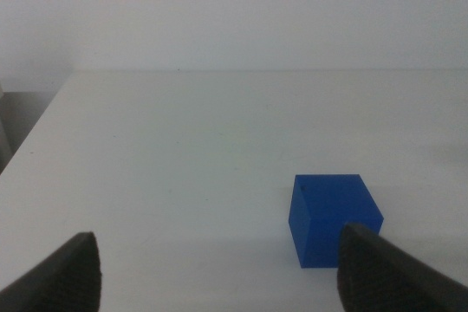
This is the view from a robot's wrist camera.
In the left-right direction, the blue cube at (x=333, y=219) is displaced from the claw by 80 mm right.
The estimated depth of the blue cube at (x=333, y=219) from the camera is 266 mm.
